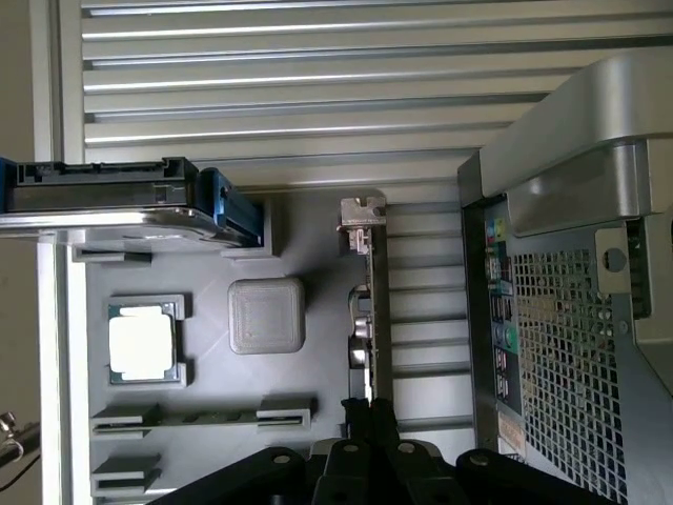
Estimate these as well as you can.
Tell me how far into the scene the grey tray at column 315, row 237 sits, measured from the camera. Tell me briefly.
Around 0.302 m.
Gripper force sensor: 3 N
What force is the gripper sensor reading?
The gripper force sensor reads 3 N.
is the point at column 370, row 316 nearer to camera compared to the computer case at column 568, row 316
no
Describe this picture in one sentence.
A black gripper is at a thin upright card on a grey tray of computer parts, with a silver metal case on the right and a ribbed metal surface behind.
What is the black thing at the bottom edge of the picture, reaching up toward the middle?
The robot's gripper
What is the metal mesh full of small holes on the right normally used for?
It lets air flow through to keep the equipment inside cool.
